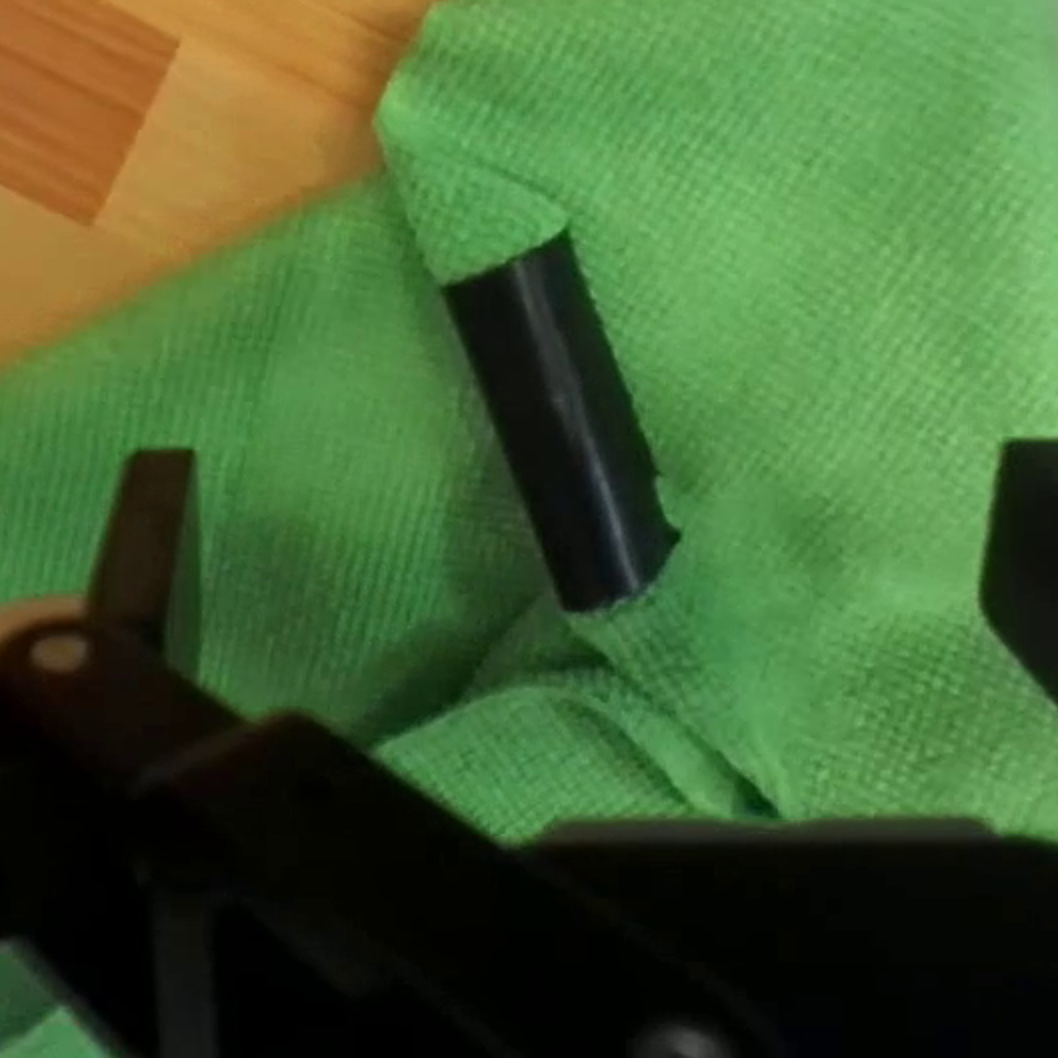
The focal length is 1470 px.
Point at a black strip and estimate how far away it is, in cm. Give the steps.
Pixel: (557, 419)
Edge pixels: (504, 262), (631, 597)
Size in the image = sqrt((631 - 504)^2 + (597 - 262)^2) = 358 px
True size: about 5.1 cm
Depth = focal length * true size / size in the image = 1470 * 5.1 / 358 = 20.9 cm
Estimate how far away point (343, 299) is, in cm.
21.5
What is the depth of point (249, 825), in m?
0.09
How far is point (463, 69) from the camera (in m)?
0.20
